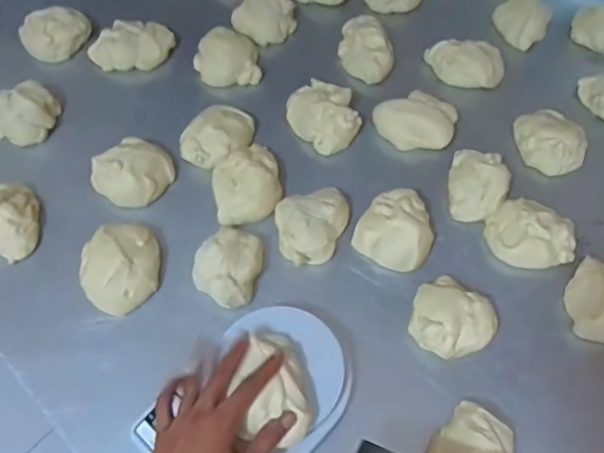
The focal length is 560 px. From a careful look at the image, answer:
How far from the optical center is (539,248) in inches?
25.92

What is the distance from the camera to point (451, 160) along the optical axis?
749 millimetres

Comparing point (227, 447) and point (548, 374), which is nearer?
point (227, 447)

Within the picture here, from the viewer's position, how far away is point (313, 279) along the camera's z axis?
0.684 metres

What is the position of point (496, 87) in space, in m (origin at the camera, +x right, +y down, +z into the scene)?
(0.299, -0.213, 0.842)

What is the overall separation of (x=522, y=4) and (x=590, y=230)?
1.295 ft

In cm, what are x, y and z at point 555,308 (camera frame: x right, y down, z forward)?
(30.2, 9.8, 64.9)

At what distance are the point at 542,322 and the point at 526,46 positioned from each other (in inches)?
18.13

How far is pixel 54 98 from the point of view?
0.814 metres

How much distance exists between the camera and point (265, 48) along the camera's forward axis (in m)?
0.891

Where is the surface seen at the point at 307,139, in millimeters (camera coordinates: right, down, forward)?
(8, -122, 779)

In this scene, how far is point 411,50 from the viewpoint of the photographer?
2.935ft

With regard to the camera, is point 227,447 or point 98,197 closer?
point 227,447

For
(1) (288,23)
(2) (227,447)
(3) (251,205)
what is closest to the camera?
(2) (227,447)

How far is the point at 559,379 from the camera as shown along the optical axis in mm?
611

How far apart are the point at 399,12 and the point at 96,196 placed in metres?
0.563

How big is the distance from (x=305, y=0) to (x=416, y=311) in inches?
22.41

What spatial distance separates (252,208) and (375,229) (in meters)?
0.155

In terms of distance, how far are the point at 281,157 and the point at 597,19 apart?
549 mm

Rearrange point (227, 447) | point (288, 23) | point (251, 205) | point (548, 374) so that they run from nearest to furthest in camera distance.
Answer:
1. point (227, 447)
2. point (548, 374)
3. point (251, 205)
4. point (288, 23)

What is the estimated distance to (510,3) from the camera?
89.3 cm

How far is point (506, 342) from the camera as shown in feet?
2.049

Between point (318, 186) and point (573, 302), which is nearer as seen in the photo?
point (573, 302)
